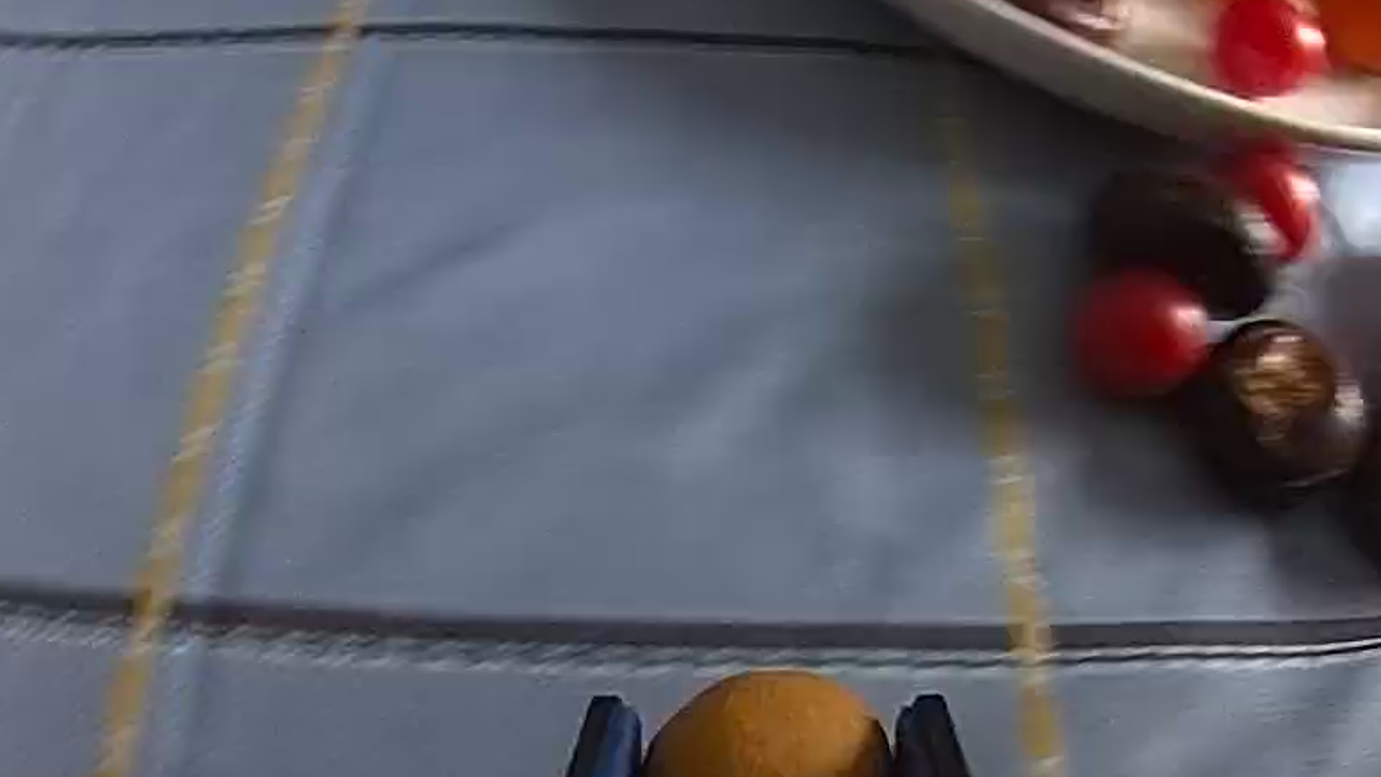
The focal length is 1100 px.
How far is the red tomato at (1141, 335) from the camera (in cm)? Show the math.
Actual span ≈ 2.5 cm
Edges: (1141, 269), (1141, 396)
Span in pixels = 396 - 269 = 127 px
Distance = focal length × actual span / span in pixels = 1100 × 2.5 / 127 = 21.7 cm
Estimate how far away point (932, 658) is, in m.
0.188
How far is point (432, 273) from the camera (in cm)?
22.0
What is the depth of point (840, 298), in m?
0.228
